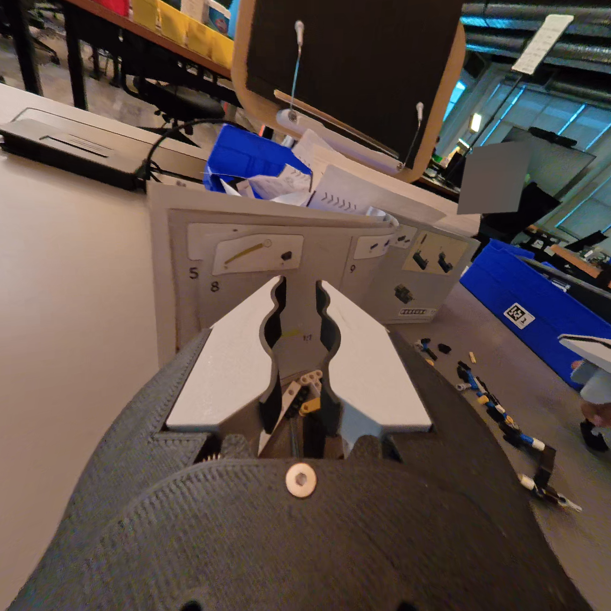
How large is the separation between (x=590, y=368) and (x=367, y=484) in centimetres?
38.4

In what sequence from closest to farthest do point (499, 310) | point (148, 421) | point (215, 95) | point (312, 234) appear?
point (148, 421) → point (312, 234) → point (499, 310) → point (215, 95)

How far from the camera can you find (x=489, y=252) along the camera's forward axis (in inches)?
20.04

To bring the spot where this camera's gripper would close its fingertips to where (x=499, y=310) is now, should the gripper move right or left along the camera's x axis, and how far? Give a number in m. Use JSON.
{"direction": "right", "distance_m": 0.379}

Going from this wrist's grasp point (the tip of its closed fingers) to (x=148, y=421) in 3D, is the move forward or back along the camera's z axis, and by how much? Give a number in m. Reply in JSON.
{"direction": "back", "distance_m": 0.088}

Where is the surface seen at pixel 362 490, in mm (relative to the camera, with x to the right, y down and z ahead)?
(11, 35, 49)

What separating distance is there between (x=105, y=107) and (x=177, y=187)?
3.305 meters

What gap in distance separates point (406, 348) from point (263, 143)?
1.167 ft

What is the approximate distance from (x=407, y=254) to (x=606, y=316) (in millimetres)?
411

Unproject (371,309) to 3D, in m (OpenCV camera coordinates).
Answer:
(0.077, 0.004, 0.298)

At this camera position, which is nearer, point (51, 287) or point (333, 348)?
point (333, 348)

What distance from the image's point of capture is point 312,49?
1.029 feet

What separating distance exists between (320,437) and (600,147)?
7.517 metres

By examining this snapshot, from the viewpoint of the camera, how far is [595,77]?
4217 mm

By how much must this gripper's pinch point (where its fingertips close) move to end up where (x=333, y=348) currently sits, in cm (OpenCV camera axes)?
(1.0, 3.0, -5.8)

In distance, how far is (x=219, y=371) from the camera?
0.256ft

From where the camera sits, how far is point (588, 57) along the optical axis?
11.859 ft

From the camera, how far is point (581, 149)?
4.786 metres

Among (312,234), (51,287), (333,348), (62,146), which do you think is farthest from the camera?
(62,146)

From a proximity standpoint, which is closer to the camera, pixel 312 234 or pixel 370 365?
pixel 370 365

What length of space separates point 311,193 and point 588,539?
37.6 cm

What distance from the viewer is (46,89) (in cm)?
208.6

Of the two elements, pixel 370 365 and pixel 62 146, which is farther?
pixel 62 146

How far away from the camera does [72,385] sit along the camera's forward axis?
0.495ft

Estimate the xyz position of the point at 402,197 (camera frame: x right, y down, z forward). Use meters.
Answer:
(0.085, -0.096, 0.226)

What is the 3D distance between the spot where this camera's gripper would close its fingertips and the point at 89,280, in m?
0.180

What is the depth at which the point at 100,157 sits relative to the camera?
0.994ft
